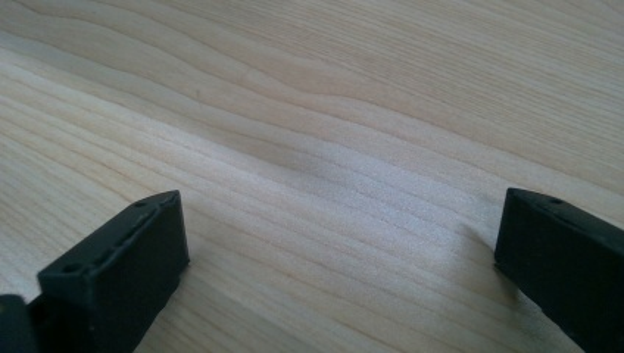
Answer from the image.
[INFO] straight-line distance the surface at (228, 28) to the surface at (289, 284): 11 cm
[INFO] camera-to-surface at (171, 290) distance: 8 cm
[INFO] further back: the surface at (561, 218) or the surface at (621, 175): the surface at (621, 175)
[INFO] the surface at (621, 175) distance from the surface at (72, 233): 18 cm
[INFO] nearest pick (the surface at (228, 28), the surface at (340, 237)): the surface at (340, 237)
